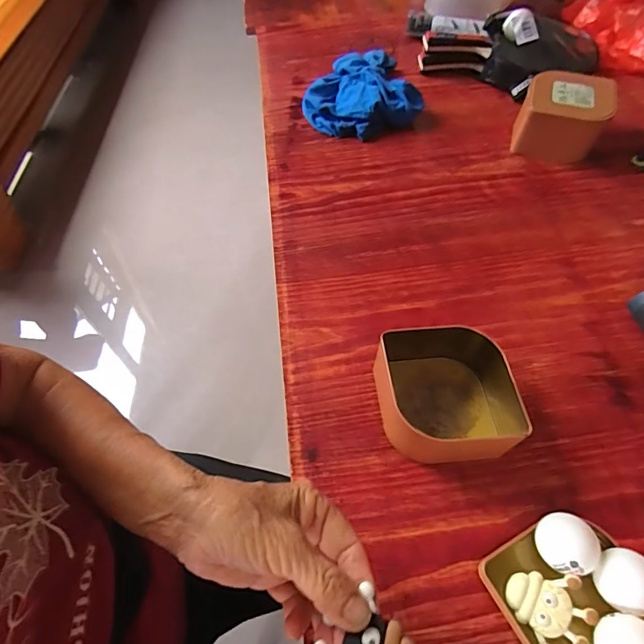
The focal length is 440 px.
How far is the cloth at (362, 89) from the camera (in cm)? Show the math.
Edges: (301, 102), (424, 102)
Physical size ~ 17.7 cm
Apparent size = 424 - 301 = 123 px
Depth = focal length * physical size / apparent size = 440 * 17.7 / 123 = 63.3 cm
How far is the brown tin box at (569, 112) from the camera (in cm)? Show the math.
Edges: (516, 118), (612, 118)
Physical size ~ 12.5 cm
Apparent size = 612 - 516 = 96 px
Depth = focal length * physical size / apparent size = 440 * 12.5 / 96 = 57.3 cm
